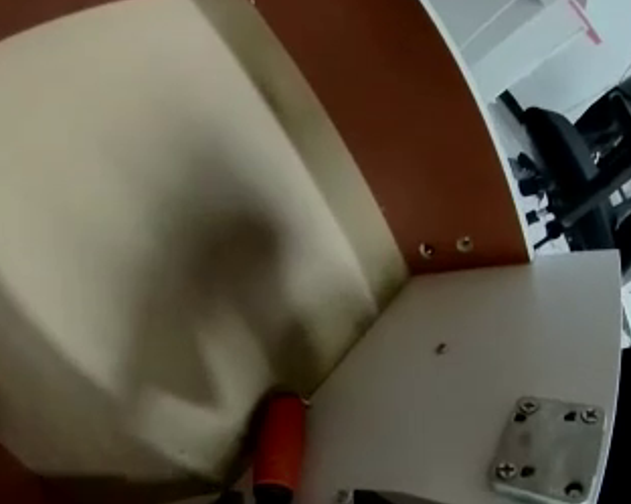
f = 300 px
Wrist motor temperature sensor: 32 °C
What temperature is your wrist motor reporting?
My wrist motor is reporting 32 °C.
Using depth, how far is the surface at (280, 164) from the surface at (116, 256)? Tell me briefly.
Approximately 117 mm.
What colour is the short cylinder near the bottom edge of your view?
The cylinder is orange-red.
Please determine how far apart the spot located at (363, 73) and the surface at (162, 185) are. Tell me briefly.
About 147 mm apart.
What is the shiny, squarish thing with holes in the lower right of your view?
It is a metal plate with screws in it.
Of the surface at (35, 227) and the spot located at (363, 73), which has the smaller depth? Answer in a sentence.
It looks like the surface at (35, 227) is nearer.
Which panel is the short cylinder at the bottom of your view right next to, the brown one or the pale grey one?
It is right next to the pale grey panel.
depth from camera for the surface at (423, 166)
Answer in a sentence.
The depth is 207 mm.
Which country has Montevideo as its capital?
Uruguay
